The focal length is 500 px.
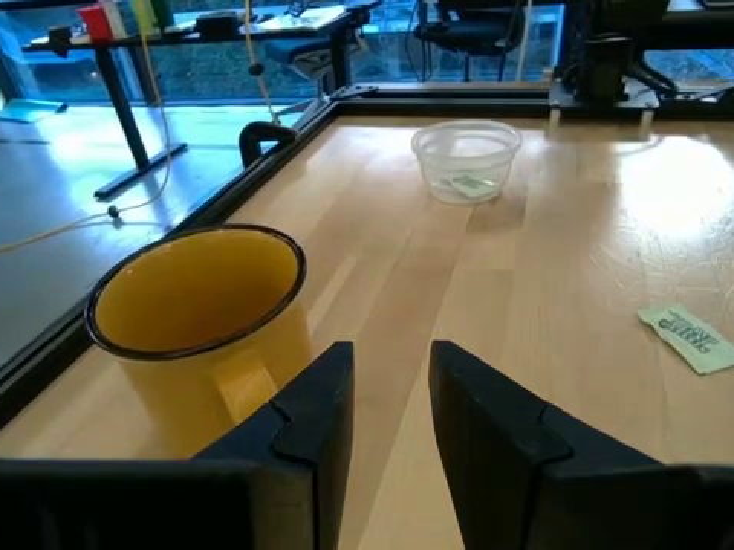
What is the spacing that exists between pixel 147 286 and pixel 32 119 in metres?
4.232

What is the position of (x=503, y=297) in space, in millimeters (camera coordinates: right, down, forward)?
(101, 16, 370)

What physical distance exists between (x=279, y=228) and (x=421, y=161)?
6.13 inches

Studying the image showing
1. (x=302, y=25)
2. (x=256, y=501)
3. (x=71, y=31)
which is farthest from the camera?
(x=71, y=31)

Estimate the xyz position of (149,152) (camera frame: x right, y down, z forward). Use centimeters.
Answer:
(-126.7, -71.5, 282.4)

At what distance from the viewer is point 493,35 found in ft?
8.192

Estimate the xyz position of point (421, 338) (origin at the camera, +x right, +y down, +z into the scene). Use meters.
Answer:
(0.037, 0.043, 0.340)

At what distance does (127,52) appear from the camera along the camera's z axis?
3106mm

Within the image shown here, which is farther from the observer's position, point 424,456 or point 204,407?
point 424,456

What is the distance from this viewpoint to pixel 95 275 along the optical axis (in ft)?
6.067

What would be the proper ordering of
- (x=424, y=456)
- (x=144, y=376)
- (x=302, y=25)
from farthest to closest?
(x=302, y=25) > (x=424, y=456) > (x=144, y=376)

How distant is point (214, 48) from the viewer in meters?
3.168

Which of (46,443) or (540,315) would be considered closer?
(46,443)

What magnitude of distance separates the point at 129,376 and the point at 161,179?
2614 mm

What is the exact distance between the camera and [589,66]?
628 mm

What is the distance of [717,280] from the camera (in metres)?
0.367

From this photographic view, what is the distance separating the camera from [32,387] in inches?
12.69

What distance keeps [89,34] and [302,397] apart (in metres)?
2.401

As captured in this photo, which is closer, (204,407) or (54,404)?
(204,407)

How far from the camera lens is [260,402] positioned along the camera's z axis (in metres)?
0.209

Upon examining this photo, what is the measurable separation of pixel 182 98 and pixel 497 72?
2.113m

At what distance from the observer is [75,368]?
1.114ft

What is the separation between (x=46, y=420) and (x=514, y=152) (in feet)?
1.424
